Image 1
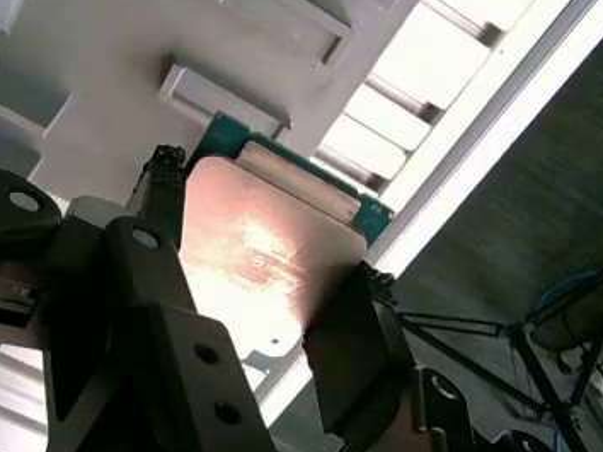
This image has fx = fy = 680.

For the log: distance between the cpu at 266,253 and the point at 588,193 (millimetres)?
1261 mm

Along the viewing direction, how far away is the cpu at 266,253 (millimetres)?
148 mm

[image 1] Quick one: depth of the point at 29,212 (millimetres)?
99 mm

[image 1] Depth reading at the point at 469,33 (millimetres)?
306 mm

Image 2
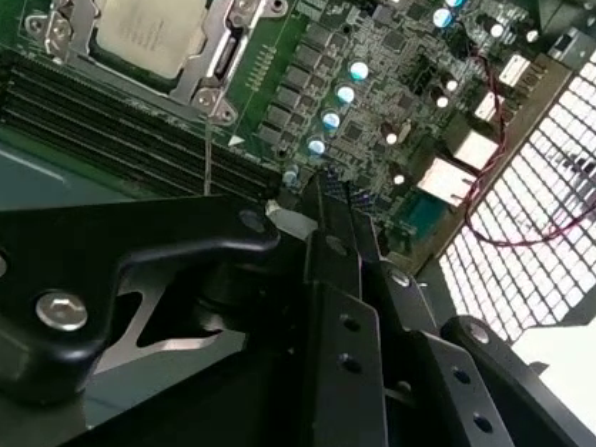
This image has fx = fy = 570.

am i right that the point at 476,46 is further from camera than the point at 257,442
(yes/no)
yes

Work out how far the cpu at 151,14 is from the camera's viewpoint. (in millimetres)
245 mm

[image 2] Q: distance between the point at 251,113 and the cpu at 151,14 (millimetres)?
62 mm

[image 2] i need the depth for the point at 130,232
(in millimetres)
93 mm

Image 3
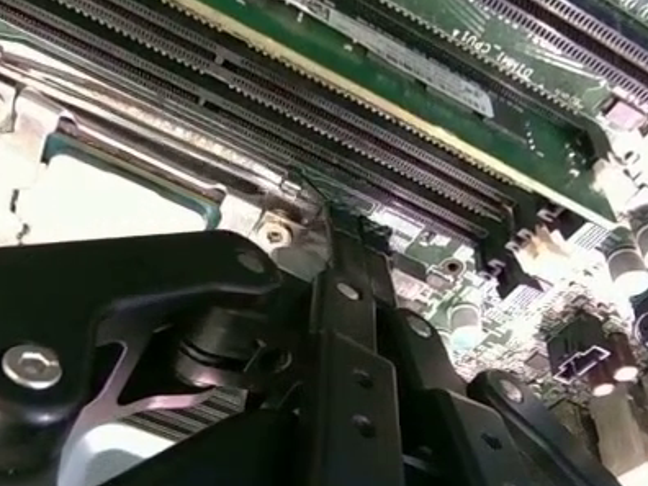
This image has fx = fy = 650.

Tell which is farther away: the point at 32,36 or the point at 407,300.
the point at 407,300

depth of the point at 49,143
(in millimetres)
143 mm

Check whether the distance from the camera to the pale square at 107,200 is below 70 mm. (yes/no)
no

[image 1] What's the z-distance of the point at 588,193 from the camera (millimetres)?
1296 mm

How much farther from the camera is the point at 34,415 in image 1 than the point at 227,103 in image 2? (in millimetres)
122 mm

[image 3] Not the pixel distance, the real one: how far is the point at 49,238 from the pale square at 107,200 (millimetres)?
22 mm

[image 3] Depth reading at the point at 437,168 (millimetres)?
143 mm

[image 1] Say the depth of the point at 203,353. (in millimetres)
86 mm

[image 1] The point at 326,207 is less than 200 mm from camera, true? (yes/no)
yes

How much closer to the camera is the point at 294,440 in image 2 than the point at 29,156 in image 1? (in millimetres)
236 mm

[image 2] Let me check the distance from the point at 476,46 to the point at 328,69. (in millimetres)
66 mm

